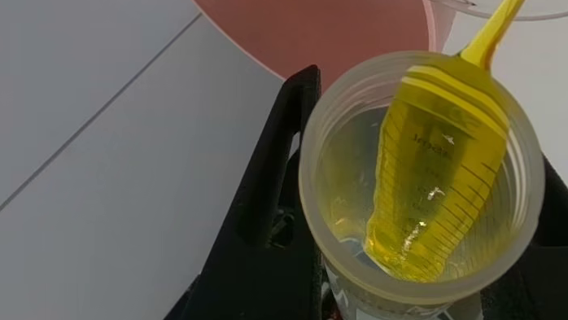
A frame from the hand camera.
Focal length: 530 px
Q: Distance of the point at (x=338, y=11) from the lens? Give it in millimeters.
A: The point at (x=338, y=11) sits about 255mm away.
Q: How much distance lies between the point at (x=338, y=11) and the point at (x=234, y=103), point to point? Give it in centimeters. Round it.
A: 28cm
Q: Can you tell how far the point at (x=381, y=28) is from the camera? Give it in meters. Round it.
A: Roughly 0.24m.
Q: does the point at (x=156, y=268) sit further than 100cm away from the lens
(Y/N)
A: N.
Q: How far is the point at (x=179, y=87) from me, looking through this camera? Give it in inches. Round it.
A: Close to 17in.
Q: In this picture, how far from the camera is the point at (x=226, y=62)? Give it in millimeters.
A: About 477mm from the camera.
